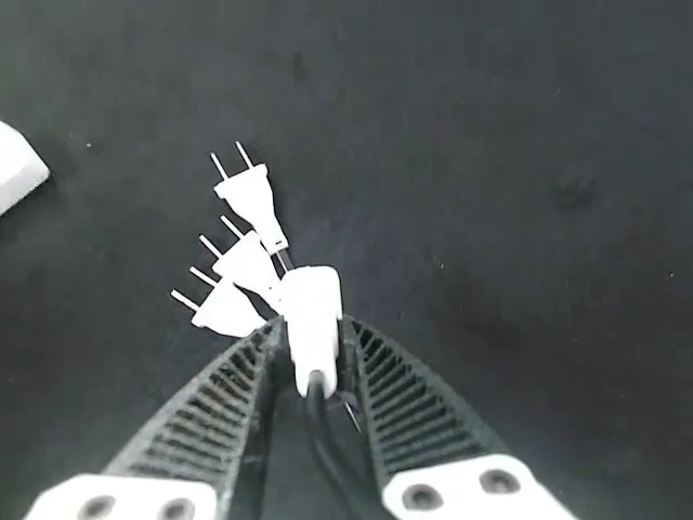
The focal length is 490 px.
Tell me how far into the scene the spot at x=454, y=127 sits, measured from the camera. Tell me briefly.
Along the camera's viewing axis, the spot at x=454, y=127 is 242 millimeters out.
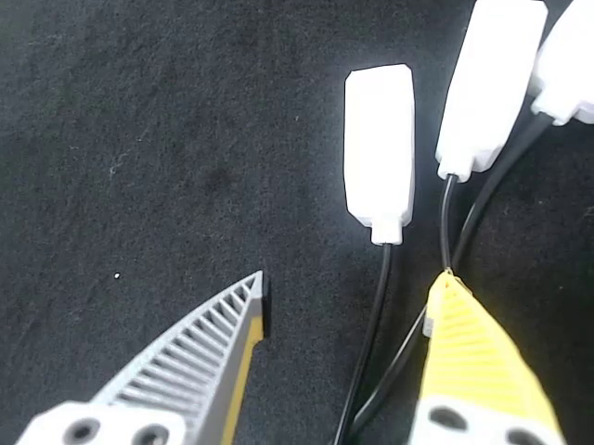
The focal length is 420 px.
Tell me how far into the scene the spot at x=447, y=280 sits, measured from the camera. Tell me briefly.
Along the camera's viewing axis, the spot at x=447, y=280 is 124 millimeters out.
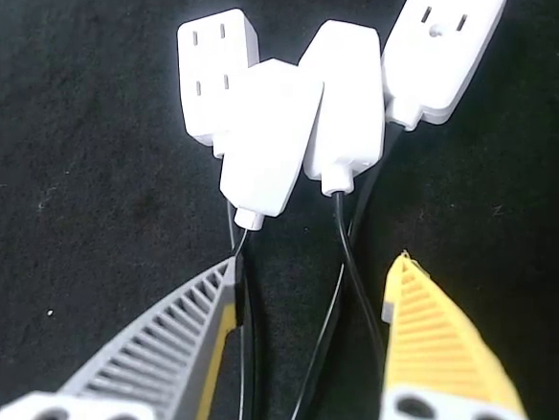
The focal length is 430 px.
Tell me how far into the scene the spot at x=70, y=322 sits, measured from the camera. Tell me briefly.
Along the camera's viewing axis, the spot at x=70, y=322 is 182 millimeters out.
